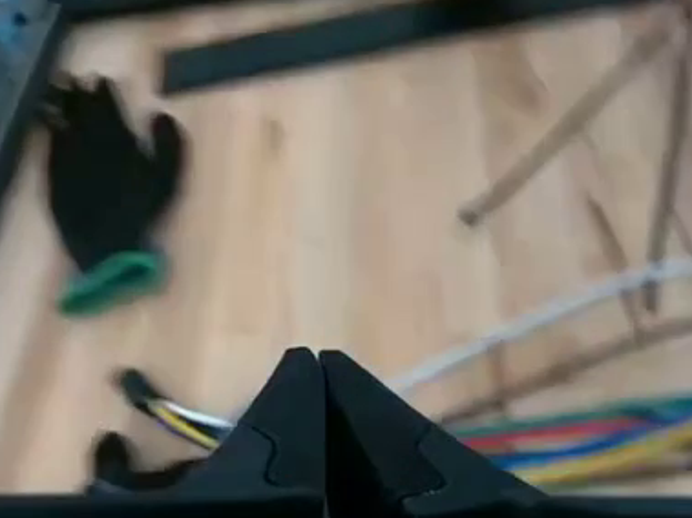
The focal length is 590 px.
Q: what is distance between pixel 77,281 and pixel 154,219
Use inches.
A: 2.6 inches
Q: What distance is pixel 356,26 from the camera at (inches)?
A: 18.9 inches
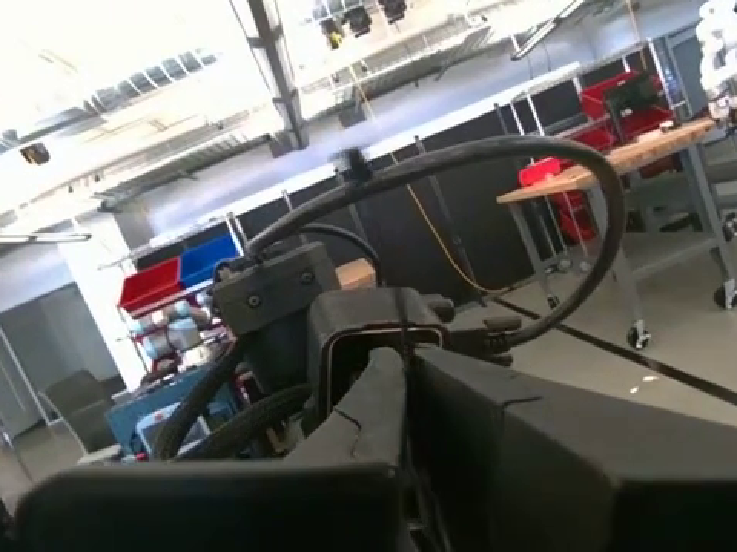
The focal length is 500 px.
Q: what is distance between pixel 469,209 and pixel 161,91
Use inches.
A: 106.4 inches
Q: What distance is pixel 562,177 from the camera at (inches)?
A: 125.0 inches
